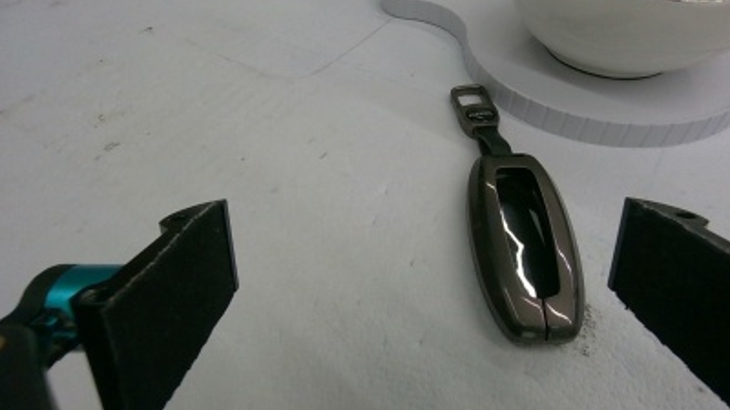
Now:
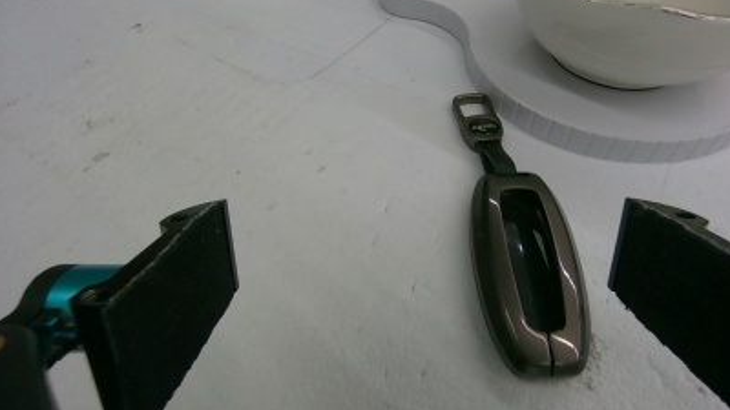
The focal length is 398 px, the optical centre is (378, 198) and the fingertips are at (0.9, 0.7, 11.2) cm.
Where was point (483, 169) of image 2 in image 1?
[479, 152]
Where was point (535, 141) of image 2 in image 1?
[531, 128]
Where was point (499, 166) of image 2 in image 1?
[495, 149]
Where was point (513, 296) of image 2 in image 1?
[509, 267]
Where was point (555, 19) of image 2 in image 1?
[548, 11]
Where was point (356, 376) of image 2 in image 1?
[356, 344]
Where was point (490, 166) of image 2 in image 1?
[486, 149]
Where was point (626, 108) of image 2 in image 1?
[620, 95]
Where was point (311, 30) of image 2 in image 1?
[314, 30]
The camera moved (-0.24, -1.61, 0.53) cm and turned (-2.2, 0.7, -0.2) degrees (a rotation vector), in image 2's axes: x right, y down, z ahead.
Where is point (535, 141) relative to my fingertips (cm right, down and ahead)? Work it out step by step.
In image 1: (531, 128)
Lens distortion: small
Without the rotation = (531, 128) rotated by (2.2, -0.7, 0.2) degrees = (527, 113)
Disparity in y = 113 − 141 = -28 px
Pixels from centre = 113 − 198 = -85 px
Depth = (focal length × move down − pixels from centre × move ahead) ÷ disparity = (398 × (-1.61) − (-85) × 0.53) ÷ (-28) = (-640.78 − (-45.05)) ÷ (-28) = -595.73 ÷ (-28) = 21.3 cm
Right of the camera = (x − centre x) × depth ÷ focal length = (535 − 378) × 21.3 ÷ 398 = 8.4 cm
Down from the camera = (y − centre y) × depth ÷ focal length = (141 − 198) × 21.3 ÷ 398 = -3.1 cm
From the fingertips = (right, down, depth) − fingertips = (8.4, -3.1, 21.3) − (0.9, 0.7, 11.2) = (7.5, -3.8, 10.1) cm
Between the fingers? no
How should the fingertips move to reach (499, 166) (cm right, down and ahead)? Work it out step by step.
In image 1: (495, 149)
Lens distortion: small
Without the rotation = (495, 149) rotated by (2.2, -0.7, 0.2) degrees = (491, 134)
Disparity in y = 134 − 166 = -32 px
Pixels from centre = 134 − 198 = -64 px
Depth = (focal length × move down − pixels from centre × move ahead) ÷ disparity = (398 × (-1.61) − (-64) × 0.53) ÷ (-32) = (-640.78 − (-33.92)) ÷ (-32) = -606.86 ÷ (-32) = 19.0 cm
Right of the camera = (x − centre x) × depth ÷ focal length = (499 − 378) × 19.0 ÷ 398 = 5.8 cm
Down from the camera = (y − centre y) × depth ÷ focal length = (166 − 198) × 19.0 ÷ 398 = -1.5 cm
From the fingertips = (right, down, depth) − fingertips = (5.8, -1.5, 19.0) − (0.9, 0.7, 11.2) = (4.9, -2.2, 7.8) cm
Between the fingers? no
